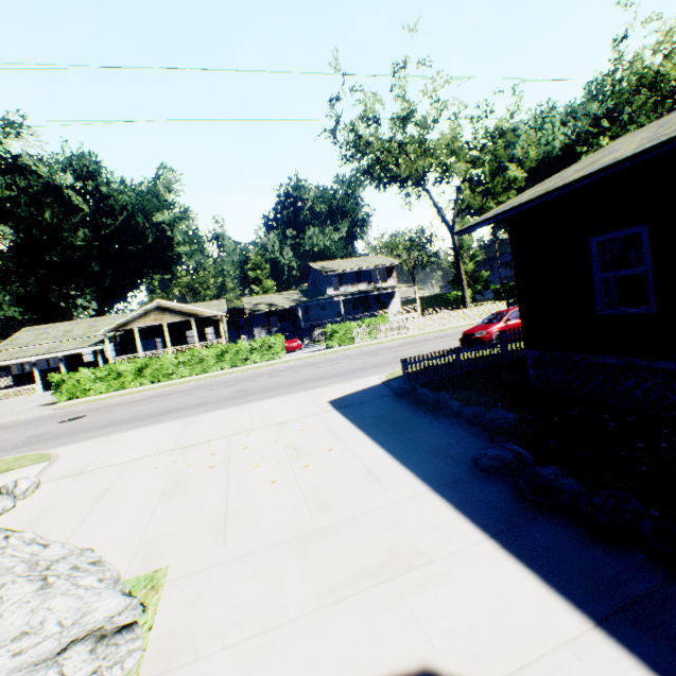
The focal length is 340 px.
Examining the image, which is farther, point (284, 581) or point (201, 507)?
point (201, 507)

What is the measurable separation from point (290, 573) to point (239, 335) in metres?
60.3

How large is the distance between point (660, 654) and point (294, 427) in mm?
7671

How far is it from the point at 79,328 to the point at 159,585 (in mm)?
41183

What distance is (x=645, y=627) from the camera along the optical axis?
2.76 metres

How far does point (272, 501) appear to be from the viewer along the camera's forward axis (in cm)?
566

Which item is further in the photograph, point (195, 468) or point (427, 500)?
point (195, 468)

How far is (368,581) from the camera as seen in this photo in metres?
3.70

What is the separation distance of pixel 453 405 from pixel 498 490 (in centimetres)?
319

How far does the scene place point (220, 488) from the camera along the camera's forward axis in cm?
643

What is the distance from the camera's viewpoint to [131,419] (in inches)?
536

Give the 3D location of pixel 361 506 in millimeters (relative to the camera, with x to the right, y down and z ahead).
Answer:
(350, 2525, 5091)

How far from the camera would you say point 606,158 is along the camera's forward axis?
21.0 feet

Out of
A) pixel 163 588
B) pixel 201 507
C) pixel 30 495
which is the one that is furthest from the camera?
pixel 30 495

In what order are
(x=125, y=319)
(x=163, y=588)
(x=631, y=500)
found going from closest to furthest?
(x=631, y=500) → (x=163, y=588) → (x=125, y=319)

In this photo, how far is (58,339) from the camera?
33.7 m

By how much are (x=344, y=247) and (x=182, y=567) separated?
5925 centimetres

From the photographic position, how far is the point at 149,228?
56.8m

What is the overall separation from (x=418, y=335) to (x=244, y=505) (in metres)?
21.4

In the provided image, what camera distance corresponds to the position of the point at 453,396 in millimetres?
9701

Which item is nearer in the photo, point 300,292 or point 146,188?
point 300,292

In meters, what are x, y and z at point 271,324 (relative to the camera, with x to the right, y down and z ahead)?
(-8.39, -1.75, 42.64)

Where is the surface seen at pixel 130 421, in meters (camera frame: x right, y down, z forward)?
(-8.11, 3.26, 13.26)
